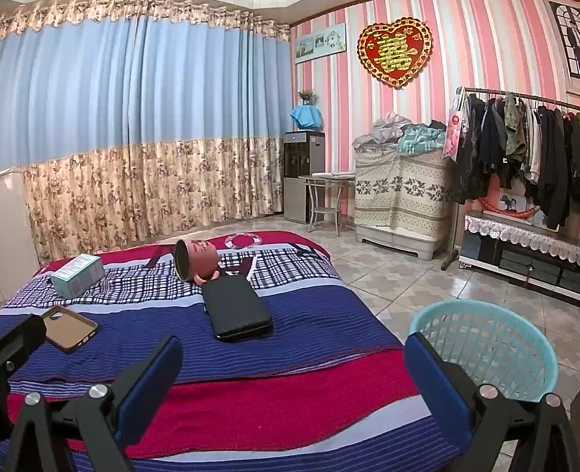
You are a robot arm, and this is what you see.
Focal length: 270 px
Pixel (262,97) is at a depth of 283 cm.
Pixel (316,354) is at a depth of 29 cm.
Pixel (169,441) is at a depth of 17 cm.
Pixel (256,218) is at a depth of 315 cm.
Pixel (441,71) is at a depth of 180 cm.
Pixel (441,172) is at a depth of 169 cm.
